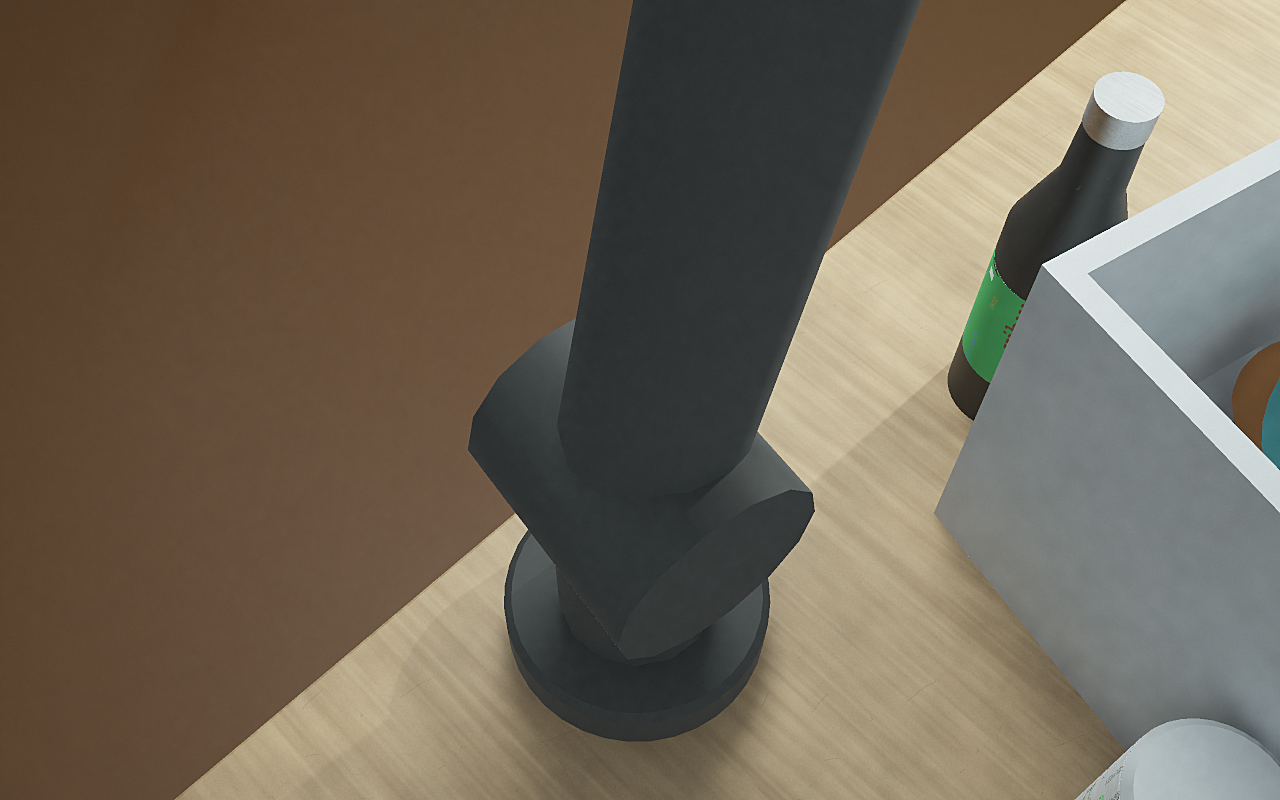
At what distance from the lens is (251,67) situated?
2.061 metres

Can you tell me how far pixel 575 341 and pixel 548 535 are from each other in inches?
3.70

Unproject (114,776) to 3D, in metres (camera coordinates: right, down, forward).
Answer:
(-0.587, 0.421, 1.475)

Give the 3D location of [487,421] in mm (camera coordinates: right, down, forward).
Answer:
(-63, 9, 542)

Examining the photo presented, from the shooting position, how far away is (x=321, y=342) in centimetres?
178.8

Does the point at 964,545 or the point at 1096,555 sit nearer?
the point at 1096,555

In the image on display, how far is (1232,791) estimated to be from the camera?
1.741ft

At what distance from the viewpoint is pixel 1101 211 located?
606 mm

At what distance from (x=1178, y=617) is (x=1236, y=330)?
0.751 ft

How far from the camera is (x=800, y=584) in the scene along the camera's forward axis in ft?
2.284

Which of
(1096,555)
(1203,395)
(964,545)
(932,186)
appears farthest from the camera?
(932,186)

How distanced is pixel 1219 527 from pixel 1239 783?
0.110 metres

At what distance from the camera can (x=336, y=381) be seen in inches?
69.09

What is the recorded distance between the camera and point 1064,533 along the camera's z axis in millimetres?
609

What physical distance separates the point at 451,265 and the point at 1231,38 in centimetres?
116.2

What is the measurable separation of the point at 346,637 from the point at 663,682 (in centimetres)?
101.2

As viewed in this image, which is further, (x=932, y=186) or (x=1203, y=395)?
(x=932, y=186)

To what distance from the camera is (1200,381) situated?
30.02 inches

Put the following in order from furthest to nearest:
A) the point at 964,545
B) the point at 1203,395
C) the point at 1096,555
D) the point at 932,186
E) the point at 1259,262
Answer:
the point at 932,186
the point at 964,545
the point at 1259,262
the point at 1096,555
the point at 1203,395

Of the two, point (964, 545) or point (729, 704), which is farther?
point (964, 545)

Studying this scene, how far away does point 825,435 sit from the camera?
74.4 cm

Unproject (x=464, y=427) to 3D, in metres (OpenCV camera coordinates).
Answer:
(-0.229, 0.036, 1.719)

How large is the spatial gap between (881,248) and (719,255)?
44.0cm
